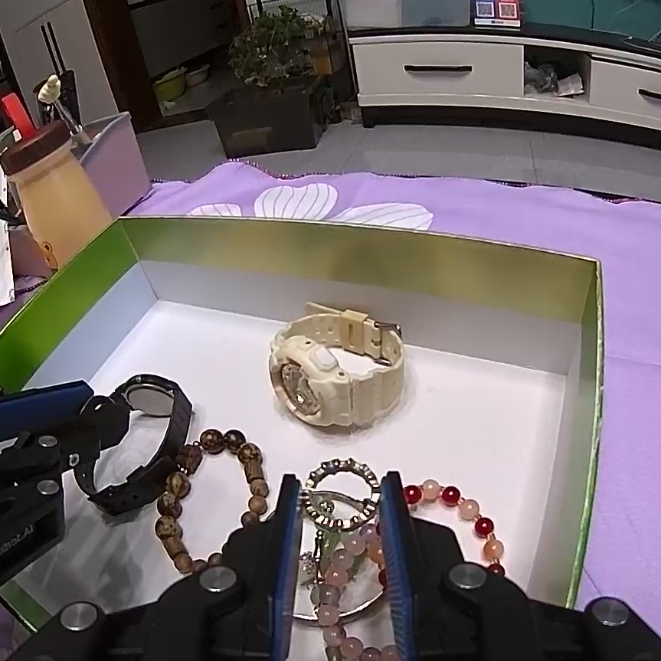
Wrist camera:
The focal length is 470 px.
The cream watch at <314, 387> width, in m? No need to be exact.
0.06 metres
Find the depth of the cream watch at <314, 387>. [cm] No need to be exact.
20 centimetres
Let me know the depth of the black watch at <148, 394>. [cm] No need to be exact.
23 centimetres
